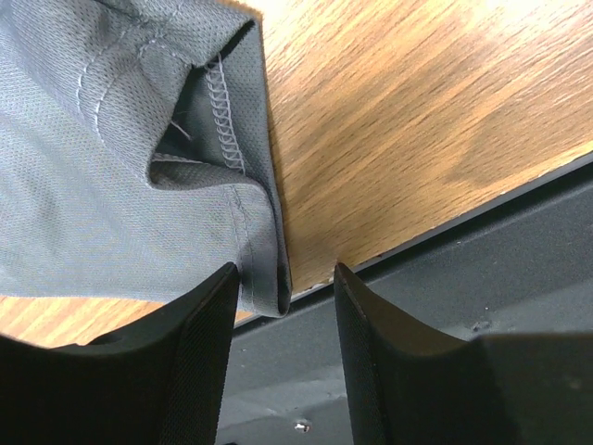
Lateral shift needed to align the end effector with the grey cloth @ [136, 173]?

36 millimetres to the left

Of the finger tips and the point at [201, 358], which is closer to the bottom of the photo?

the point at [201, 358]

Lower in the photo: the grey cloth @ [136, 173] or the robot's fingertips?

the robot's fingertips

